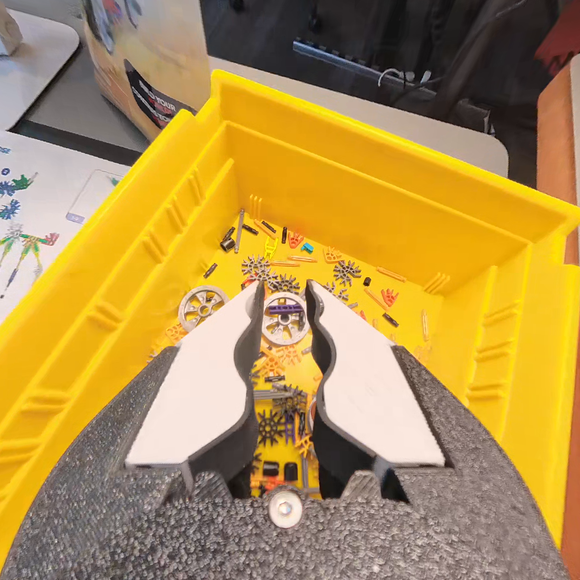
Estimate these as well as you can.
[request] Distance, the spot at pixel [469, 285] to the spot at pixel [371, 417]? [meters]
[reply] Estimated: 0.185m.
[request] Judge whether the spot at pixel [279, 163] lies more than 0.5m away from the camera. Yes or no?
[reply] No.
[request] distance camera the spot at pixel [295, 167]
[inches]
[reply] 8.1in from the camera.
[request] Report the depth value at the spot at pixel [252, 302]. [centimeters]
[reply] Close to 11.6cm.
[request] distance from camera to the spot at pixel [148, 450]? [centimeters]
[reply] Its depth is about 6.2cm.
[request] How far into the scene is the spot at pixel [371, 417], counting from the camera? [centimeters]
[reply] 7.0cm or so.
